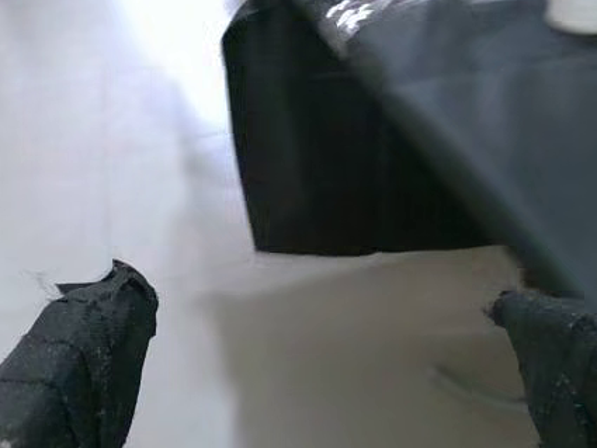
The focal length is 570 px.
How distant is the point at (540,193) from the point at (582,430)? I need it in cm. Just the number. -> 21.0
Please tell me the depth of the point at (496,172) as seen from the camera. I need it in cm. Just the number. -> 28.3
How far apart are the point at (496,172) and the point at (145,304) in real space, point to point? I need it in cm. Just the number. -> 22.6
